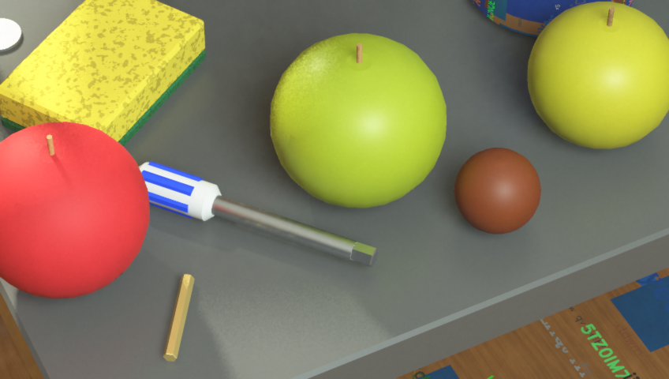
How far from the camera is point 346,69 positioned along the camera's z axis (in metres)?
0.89

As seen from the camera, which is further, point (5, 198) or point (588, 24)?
point (588, 24)

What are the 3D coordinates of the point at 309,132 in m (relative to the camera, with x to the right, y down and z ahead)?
(-0.011, -0.026, 0.892)

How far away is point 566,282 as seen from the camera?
0.92 metres

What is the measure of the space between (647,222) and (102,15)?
285 millimetres

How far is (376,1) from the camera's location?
3.398 feet

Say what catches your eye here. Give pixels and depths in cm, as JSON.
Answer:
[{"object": "screwdriver", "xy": [211, 203], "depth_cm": 92.2}, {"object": "ball", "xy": [497, 190], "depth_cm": 90.0}]

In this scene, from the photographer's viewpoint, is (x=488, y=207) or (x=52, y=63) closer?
(x=488, y=207)

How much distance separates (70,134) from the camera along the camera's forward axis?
87.2cm

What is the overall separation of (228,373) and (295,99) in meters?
0.13

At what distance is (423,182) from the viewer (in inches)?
37.41

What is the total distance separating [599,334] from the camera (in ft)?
5.82

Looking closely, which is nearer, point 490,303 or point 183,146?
point 490,303

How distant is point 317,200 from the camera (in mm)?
942

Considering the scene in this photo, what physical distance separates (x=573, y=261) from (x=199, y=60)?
21.9 centimetres

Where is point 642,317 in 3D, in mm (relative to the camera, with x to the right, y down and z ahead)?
(276, 114, 1788)

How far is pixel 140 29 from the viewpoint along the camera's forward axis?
98.2 centimetres

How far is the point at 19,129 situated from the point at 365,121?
0.18m
